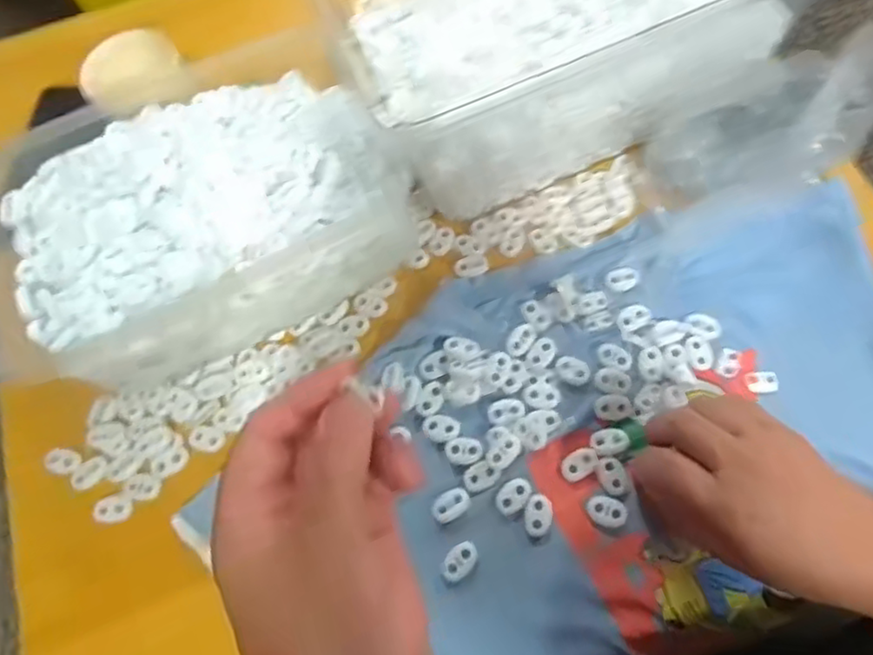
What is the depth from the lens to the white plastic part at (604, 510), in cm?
37.1
